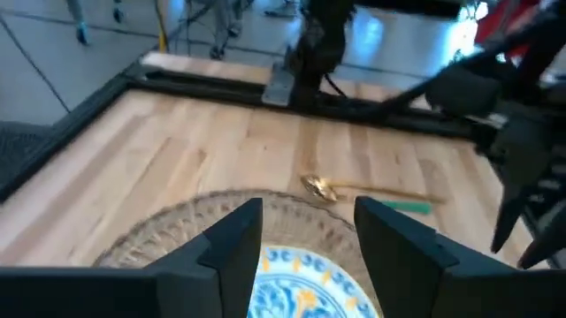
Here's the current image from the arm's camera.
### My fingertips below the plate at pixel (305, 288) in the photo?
no

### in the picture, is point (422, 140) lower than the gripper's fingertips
no

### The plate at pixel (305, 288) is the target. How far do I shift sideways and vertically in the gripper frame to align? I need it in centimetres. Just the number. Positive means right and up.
(1.1, -18.2)

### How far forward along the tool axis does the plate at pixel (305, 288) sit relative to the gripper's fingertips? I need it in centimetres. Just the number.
15.0

